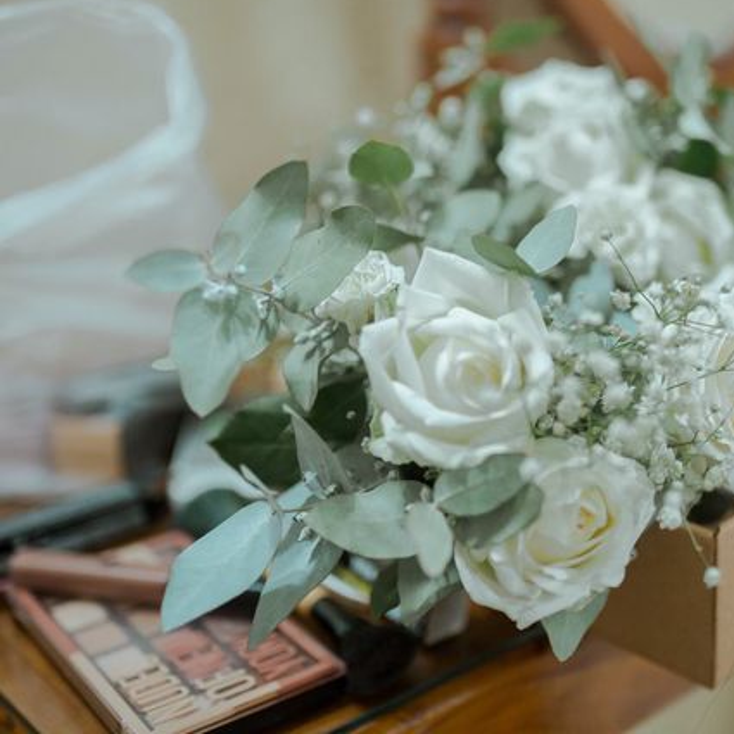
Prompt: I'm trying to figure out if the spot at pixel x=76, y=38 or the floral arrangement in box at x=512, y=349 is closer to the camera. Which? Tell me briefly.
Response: It looks like the floral arrangement in box at x=512, y=349 is nearer.

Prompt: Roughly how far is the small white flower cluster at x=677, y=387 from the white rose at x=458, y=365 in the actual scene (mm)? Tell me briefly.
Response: ~88 millimetres

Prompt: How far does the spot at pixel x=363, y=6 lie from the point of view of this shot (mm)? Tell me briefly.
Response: 963 millimetres or so.

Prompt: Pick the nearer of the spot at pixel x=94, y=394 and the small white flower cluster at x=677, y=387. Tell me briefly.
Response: The small white flower cluster at x=677, y=387 sits closer.

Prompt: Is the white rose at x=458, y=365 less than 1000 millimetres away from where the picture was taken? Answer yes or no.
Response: yes

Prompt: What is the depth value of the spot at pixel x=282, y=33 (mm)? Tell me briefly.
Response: 934 millimetres, roughly.

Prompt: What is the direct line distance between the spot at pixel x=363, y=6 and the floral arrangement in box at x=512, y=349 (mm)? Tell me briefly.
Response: I'd say 454 millimetres.

